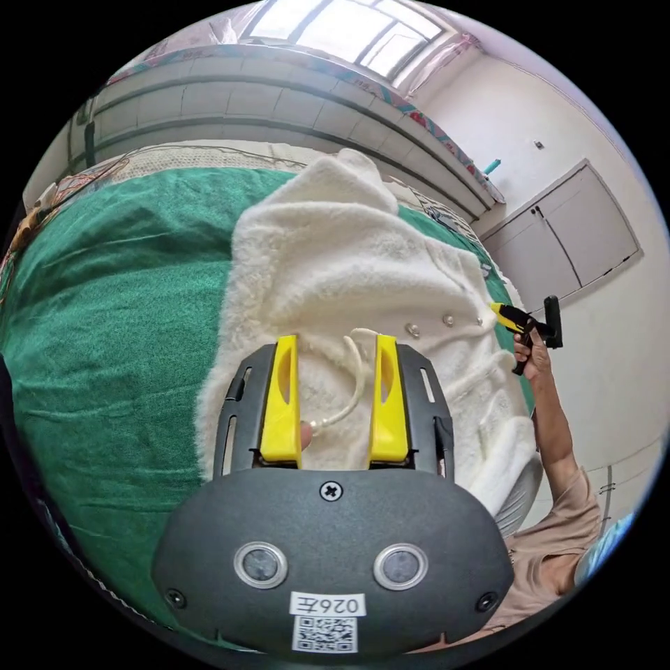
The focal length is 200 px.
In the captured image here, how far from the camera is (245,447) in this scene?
0.203ft

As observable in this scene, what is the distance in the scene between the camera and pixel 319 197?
0.732 feet

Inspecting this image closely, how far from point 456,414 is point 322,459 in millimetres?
229

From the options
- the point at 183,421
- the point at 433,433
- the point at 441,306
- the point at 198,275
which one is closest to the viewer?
the point at 433,433

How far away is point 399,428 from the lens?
70 mm

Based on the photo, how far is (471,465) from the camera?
257 mm

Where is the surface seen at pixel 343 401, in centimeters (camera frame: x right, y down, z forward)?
(0.5, 5.7, 18.2)

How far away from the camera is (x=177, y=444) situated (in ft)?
0.374

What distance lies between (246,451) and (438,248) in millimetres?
458

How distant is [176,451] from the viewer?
0.111 meters

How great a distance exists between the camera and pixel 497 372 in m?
0.346

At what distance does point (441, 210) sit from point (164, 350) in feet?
3.168

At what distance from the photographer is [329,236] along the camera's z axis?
0.681ft

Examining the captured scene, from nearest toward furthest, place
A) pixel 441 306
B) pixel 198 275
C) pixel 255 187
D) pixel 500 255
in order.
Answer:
pixel 198 275
pixel 255 187
pixel 441 306
pixel 500 255

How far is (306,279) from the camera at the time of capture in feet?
0.621

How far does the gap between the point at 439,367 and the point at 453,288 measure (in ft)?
0.484

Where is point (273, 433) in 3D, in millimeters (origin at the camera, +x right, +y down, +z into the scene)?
(-25, 35, 67)

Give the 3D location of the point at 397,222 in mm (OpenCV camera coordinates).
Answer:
(92, -185, 266)

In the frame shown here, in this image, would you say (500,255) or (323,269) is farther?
(500,255)

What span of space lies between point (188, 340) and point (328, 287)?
0.469ft

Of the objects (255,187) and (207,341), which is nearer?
(207,341)

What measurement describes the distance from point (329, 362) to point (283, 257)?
0.375 ft

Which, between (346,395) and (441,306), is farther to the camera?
(441,306)
